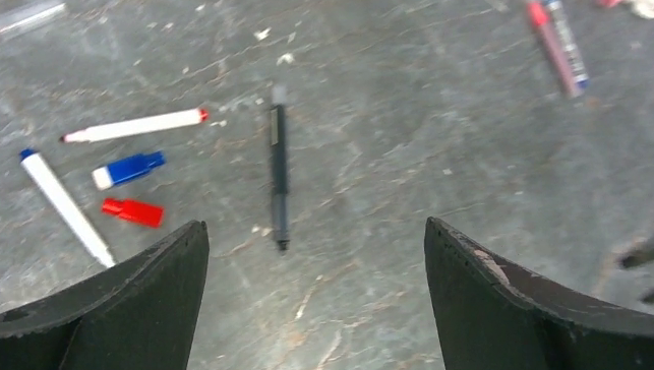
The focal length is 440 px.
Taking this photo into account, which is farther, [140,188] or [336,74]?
[336,74]

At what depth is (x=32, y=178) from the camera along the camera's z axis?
0.808 ft

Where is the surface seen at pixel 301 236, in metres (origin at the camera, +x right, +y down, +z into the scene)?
(-0.018, 0.036, 0.306)

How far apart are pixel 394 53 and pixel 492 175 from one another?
137 millimetres

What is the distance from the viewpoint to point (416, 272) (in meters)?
0.338

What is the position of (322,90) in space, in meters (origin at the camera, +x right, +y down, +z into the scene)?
(-0.003, -0.071, 0.331)

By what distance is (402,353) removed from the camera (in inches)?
12.72

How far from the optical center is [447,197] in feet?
1.186

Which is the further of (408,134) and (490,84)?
(490,84)

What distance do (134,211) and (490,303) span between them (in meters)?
0.218

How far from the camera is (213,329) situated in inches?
10.77

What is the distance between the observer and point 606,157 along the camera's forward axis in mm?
452

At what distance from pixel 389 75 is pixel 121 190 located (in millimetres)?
220

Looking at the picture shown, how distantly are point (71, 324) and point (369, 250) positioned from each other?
268 millimetres

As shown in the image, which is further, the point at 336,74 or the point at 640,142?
the point at 640,142

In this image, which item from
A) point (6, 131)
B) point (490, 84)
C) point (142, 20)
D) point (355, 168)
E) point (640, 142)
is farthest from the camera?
point (640, 142)

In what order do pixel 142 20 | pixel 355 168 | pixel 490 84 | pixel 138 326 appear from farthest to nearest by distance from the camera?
pixel 490 84 → pixel 355 168 → pixel 142 20 → pixel 138 326

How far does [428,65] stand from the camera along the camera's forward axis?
0.377 metres

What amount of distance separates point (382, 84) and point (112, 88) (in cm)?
19.9

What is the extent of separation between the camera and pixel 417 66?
0.372m

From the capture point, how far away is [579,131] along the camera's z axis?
44.1 centimetres

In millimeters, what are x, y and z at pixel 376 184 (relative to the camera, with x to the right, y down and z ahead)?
(38, -1, 337)

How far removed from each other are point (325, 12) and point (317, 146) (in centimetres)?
11.1
